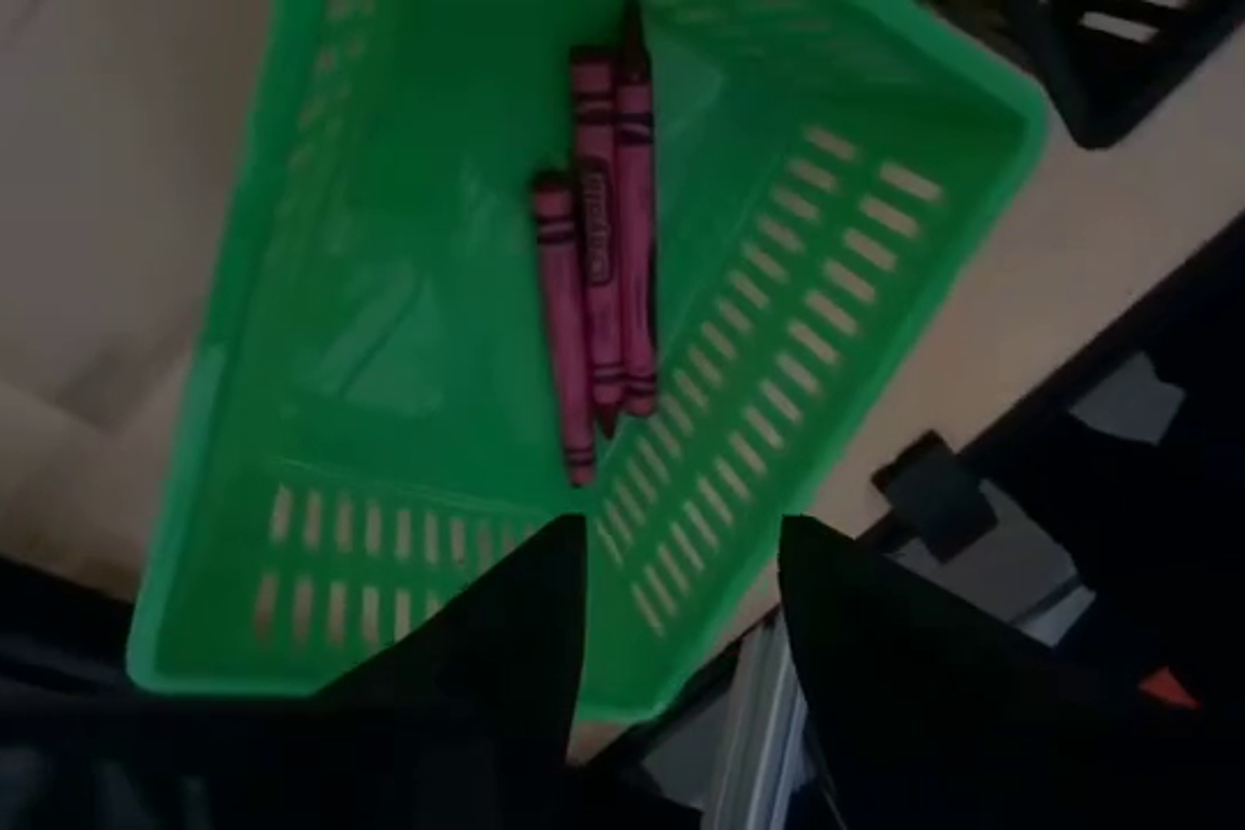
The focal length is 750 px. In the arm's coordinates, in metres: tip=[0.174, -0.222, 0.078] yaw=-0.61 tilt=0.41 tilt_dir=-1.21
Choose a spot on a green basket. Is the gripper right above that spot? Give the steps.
Green basket: at (455, 395)
Where the gripper would land: (551, 331)
Gap right in the image ≈ -0.023 m
Gap up in the image ≈ -0.018 m
Image right, in the arm's axes = (cos(yaw), sin(yaw)) = (cos(-0.61), sin(-0.61)) = (0.820, -0.573)
Image up, in the arm's axes = (-sin(yaw), cos(yaw)) = (0.573, 0.820)
Move = gap right × image right + gap up × image up = -0.023 × (0.820, -0.573) + (-0.018) × (0.573, 0.820) = (-0.029, -0.002) m
New position = tip + move = (0.174, -0.222) + (-0.029, -0.002) = (0.145, -0.224) m
Distance to move = √((-0.029)² + (-0.002)²) = 0.029 m
Lined up (within 0.02 m)? 0.029 ≥ 0.02, so no
